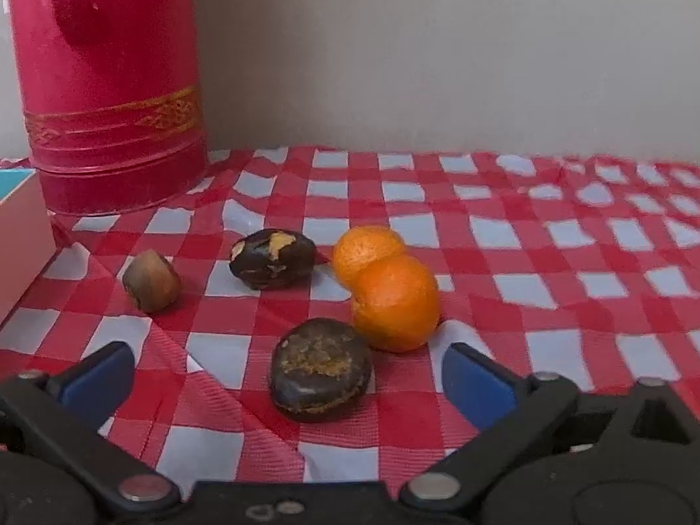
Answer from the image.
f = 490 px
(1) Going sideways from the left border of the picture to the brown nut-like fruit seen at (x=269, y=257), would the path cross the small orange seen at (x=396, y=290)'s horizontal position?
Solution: no
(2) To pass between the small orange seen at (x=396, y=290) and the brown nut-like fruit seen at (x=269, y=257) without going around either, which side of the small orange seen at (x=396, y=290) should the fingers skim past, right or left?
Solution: left
